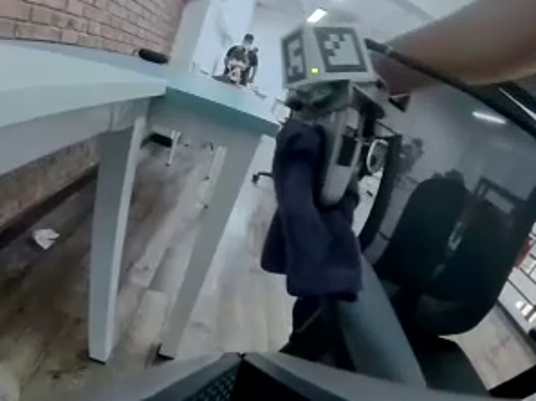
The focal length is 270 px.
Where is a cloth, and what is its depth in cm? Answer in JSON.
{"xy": [329, 244], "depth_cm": 28.0}
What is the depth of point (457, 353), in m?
0.534
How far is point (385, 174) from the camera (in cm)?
47.5
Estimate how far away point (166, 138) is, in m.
2.584
